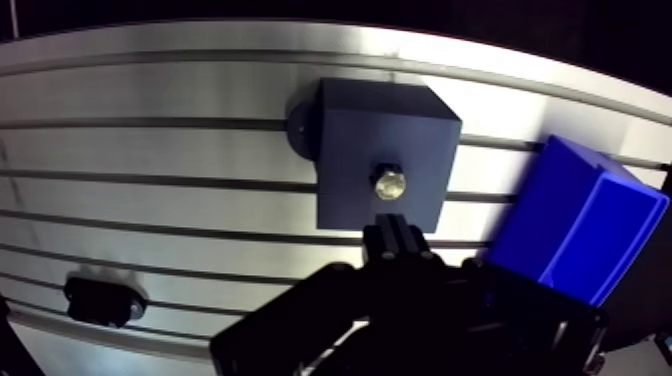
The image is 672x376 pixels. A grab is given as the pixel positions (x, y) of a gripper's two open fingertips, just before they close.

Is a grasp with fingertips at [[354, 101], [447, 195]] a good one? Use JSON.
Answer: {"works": false, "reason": "finger_hits_object"}

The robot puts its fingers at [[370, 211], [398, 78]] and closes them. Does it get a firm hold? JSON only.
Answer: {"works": true}

